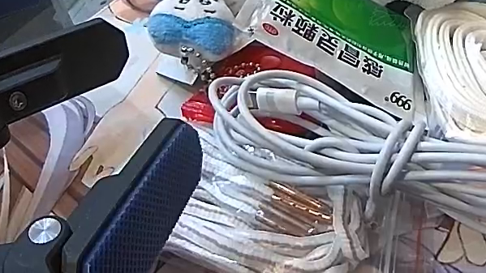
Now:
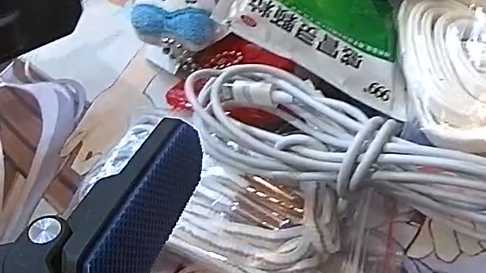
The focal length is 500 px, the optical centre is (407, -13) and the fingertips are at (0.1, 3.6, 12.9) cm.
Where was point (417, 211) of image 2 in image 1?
[446, 216]
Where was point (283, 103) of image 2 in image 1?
[307, 110]
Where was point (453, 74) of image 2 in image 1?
[474, 81]
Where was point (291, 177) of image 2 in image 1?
[318, 183]
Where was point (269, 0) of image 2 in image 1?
[290, 10]
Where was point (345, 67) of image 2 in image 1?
[366, 76]
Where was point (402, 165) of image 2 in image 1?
[441, 163]
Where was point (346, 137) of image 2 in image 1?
[375, 140]
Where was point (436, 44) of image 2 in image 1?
[455, 54]
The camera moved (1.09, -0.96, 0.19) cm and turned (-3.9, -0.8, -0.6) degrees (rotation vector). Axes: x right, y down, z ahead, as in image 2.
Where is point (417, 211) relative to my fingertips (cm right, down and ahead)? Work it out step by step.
In image 1: (446, 216)
Lens distortion: large, but it mostly cancels out here
With the camera's turn undone = (446, 216) rotated by (3.9, 0.8, 0.6) degrees = (450, 177)
Disparity in y = 177 - 211 = -34 px
Pixels from centre = 177 - (-13) = 190 px
Depth = (focal length * move down - pixels from centre * move ahead) / disparity = (500 * (-0.96) - 190 * 0.19) / (-34) = (-480 - 36.1) / (-34) = -516.1 / (-34) = 15.2 cm
Right of the camera ~ 0.3 cm
Down from the camera ~ 7.4 cm
Offset = (right, down, depth) - fingertips = (0.3, 7.4, 15.2) - (0.1, 3.6, 12.9) = (0.2, 3.8, 2.3) cm
Would the fingertips close on that exact spot? no
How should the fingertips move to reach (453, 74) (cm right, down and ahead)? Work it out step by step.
In image 1: (474, 81)
Lens distortion: small
With the camera's turn undone = (474, 81) rotated by (3.9, 0.8, 0.6) degrees = (480, 47)
Disparity in x = 480 - 453 = 27 px
Pixels from centre = 480 - 407 = 73 px
Depth = (focal length * move right - pixels from centre * move ahead) / disparity = (500 * 1.09 - 73 * 0.19) / 27 = (545 - 13.87) / 27 = 531.13 / 27 = 19.7 cm
Right of the camera = (x - centre x) * depth / focal length = (453 - 407) * 19.7 / 500 = 1.8 cm
Down from the camera = (y - centre y) * depth / focal length = (74 - (-13)) * 19.7 / 500 = 3.4 cm
Offset = (right, down, depth) - fingertips = (1.8, 3.4, 19.7) - (0.1, 3.6, 12.9) = (1.7, -0.2, 6.8) cm
Would the fingertips close on that exact spot? no
